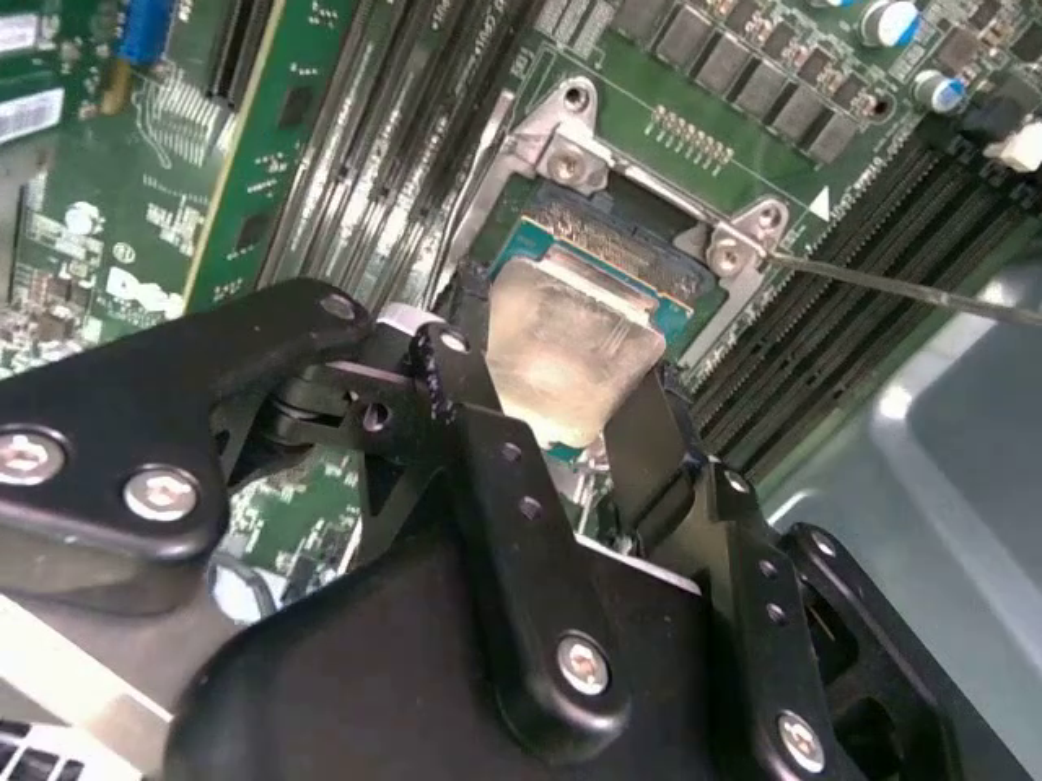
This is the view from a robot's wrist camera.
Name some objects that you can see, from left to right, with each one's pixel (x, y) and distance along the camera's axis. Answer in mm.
1. green motherboard: [161, 160]; 152 mm
2. black memory slot: [236, 49]; 130 mm
3. cylindrical capacitor: [938, 93]; 136 mm
4. white connector: [1021, 150]; 132 mm

